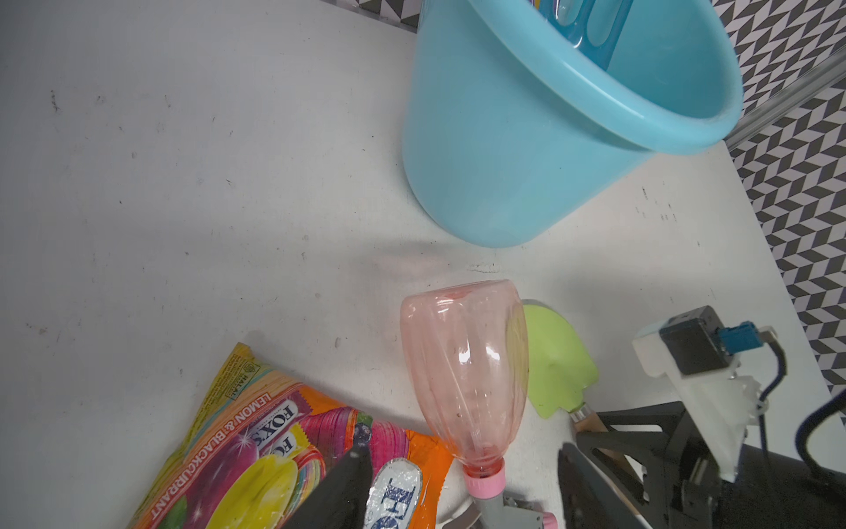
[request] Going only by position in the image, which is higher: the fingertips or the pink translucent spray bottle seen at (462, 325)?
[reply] In the image, the pink translucent spray bottle seen at (462, 325) appears higher than the fingertips.
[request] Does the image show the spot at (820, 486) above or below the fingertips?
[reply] In the image, the spot at (820, 486) is below the fingertips.
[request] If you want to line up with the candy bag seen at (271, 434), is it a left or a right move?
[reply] Left!
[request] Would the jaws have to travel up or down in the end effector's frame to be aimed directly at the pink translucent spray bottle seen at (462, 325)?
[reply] In the end effector's frame, pointing straight at the pink translucent spray bottle seen at (462, 325) requires the gripper to move down.
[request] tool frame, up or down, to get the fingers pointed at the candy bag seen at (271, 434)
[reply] For pointing at the candy bag seen at (271, 434), the required vertical shift in the gripper's frame is down.
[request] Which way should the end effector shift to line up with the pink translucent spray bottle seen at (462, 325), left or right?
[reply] Right for the pink translucent spray bottle seen at (462, 325).
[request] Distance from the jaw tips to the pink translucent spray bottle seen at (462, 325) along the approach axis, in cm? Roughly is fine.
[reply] 9 cm or so.
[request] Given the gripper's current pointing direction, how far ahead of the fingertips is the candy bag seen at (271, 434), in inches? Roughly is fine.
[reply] Close to 2 in.
